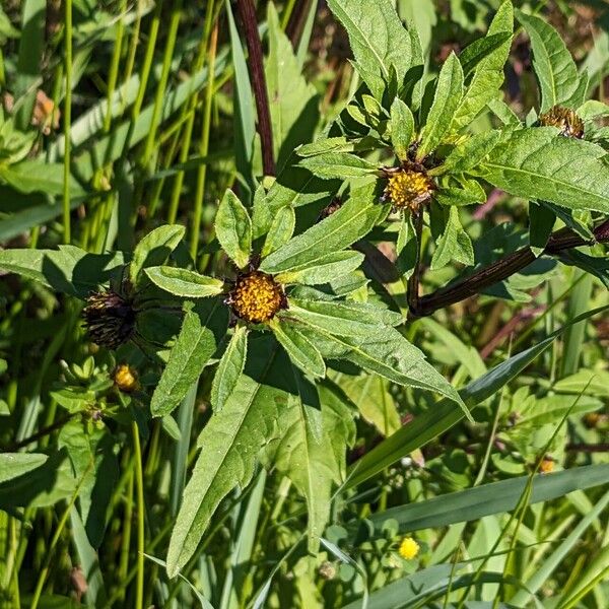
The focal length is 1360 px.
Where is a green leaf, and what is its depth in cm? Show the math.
Pixel: (229, 447)
Endpoints: (168, 572), (274, 341)
Span in the image = √((274 − 168)² + (572 − 341)²) = 254 px
Physical span ≈ 6.9 cm
Depth = focal length × physical span / span in the image = 1360 × 6.9 / 254 = 36.9 cm
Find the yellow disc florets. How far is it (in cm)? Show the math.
Pixel: (256, 297)
Endpoints: (227, 297), (284, 297)
Span in the image = 284 − 227 = 57 px
Physical span ≈ 1.5 cm
Depth = focal length × physical span / span in the image = 1360 × 1.5 / 57 = 35.8 cm
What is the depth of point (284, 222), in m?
0.36
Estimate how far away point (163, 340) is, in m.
0.38
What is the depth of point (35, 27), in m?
0.52
